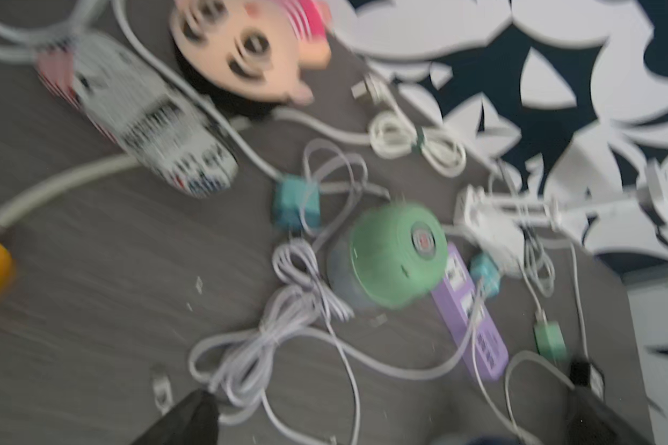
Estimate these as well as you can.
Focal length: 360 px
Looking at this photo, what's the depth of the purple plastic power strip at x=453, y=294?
44.3 cm
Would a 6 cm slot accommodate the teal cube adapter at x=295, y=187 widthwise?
Yes
